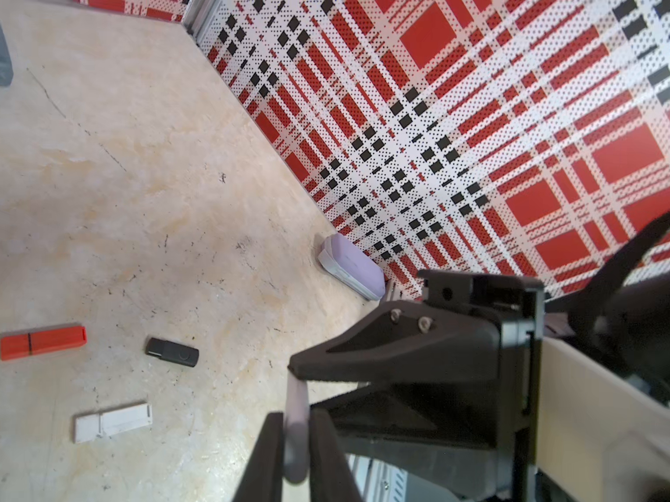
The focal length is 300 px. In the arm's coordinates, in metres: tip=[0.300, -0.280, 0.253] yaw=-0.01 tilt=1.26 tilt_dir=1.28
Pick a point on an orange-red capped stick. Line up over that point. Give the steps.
Orange-red capped stick: pixel (43, 341)
Going straight down, the gripper lands at: (295, 426)
Error right in the picture ≈ -0.077 m
Error up in the picture ≈ 0.084 m
Picture right, in the arm's axes = (cos(yaw), sin(yaw)) = (cos(-0.01), sin(-0.01)) = (1.000, -0.010)
Picture up, in the arm's axes = (-sin(yaw), cos(yaw)) = (0.010, 1.000)
Move = error right × picture right + error up × picture up = -0.077 × (1.000, -0.010) + 0.084 × (0.010, 1.000) = (-0.076, 0.085) m
Target = tip + move = (0.300, -0.280) + (-0.076, 0.085) = (0.224, -0.195) m
Distance to move = √((-0.076)² + 0.085²) = 0.114 m
Lined up to begin with (within 0.02 m)? 0.114 ≥ 0.02, so no
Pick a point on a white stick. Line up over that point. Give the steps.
White stick: pixel (113, 421)
Going straight down, the gripper lands at: (295, 426)
Error right in the picture ≈ -0.003 m
Error up in the picture ≈ 0.039 m
Picture right, in the arm's axes = (cos(yaw), sin(yaw)) = (cos(-0.01), sin(-0.01)) = (1.000, -0.010)
Picture up, in the arm's axes = (-sin(yaw), cos(yaw)) = (0.010, 1.000)
Move = error right × picture right + error up × picture up = -0.003 × (1.000, -0.010) + 0.039 × (0.010, 1.000) = (-0.003, 0.039) m
Target = tip + move = (0.300, -0.280) + (-0.003, 0.039) = (0.297, -0.241) m
Distance to move = √((-0.003)² + 0.039²) = 0.039 m
Lined up to begin with (within 0.02 m)? 0.039 ≥ 0.02, so no
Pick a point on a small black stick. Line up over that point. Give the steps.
Small black stick: pixel (172, 353)
Going straight down, the gripper lands at: (295, 426)
Error right in the picture ≈ 0.031 m, ignoring height (the point only appears left of the landing spot because of the viewpoint)
Error up in the picture ≈ 0.105 m
Picture right, in the arm's axes = (cos(yaw), sin(yaw)) = (cos(-0.01), sin(-0.01)) = (1.000, -0.010)
Picture up, in the arm's axes = (-sin(yaw), cos(yaw)) = (0.010, 1.000)
Move = error right × picture right + error up × picture up = 0.031 × (1.000, -0.010) + 0.105 × (0.010, 1.000) = (0.032, 0.105) m
Target = tip + move = (0.300, -0.280) + (0.032, 0.105) = (0.332, -0.175) m
Distance to move = √(0.032² + 0.105²) = 0.110 m
Lined up to begin with (within 0.02 m)? 0.110 ≥ 0.02, so no
